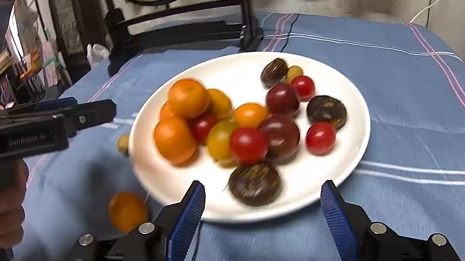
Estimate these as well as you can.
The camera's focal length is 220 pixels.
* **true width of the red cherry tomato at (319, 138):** 2.7 cm
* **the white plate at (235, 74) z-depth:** 31.6 cm
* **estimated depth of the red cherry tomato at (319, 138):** 19.4 cm
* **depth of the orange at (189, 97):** 20.0 cm
